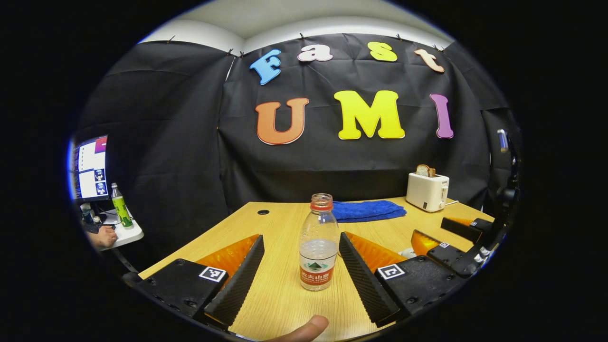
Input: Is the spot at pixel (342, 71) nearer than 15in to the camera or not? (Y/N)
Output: N
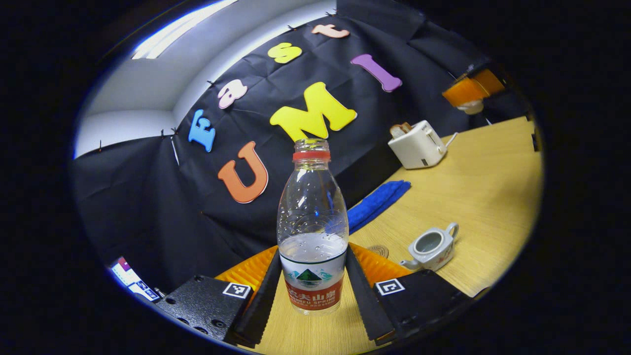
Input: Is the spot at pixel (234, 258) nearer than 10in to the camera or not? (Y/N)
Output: N
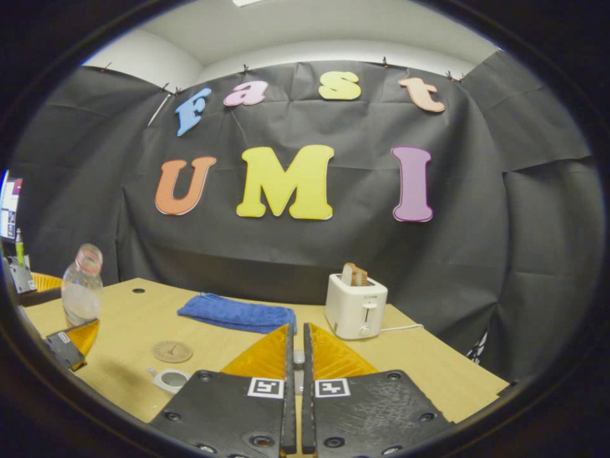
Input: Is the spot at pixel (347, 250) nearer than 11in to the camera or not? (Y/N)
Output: N
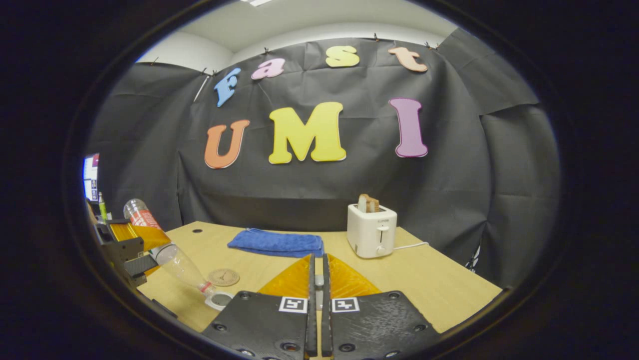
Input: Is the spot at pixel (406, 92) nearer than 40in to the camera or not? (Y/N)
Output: Y
